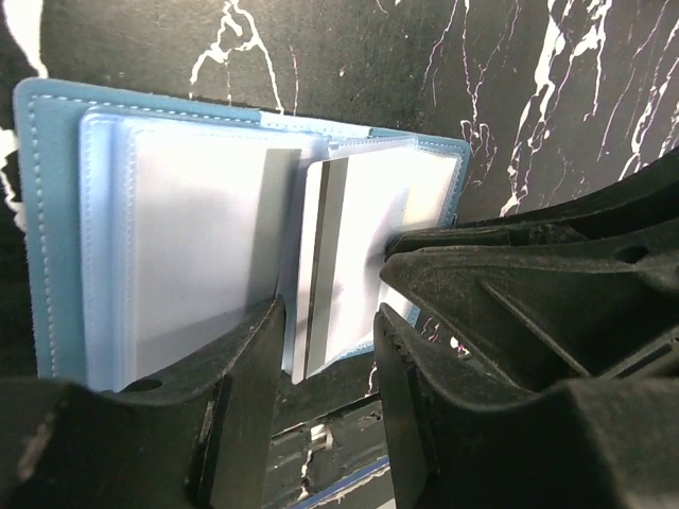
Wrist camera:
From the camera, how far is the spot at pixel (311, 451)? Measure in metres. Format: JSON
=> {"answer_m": 0.23}
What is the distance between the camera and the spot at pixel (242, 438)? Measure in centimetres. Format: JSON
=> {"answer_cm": 9}
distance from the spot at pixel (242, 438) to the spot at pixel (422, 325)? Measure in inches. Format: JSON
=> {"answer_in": 6}
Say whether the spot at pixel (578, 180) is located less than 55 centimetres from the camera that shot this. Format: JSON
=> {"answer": true}
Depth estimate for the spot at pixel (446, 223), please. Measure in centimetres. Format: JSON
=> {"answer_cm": 19}
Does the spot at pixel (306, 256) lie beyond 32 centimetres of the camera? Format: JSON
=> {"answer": false}
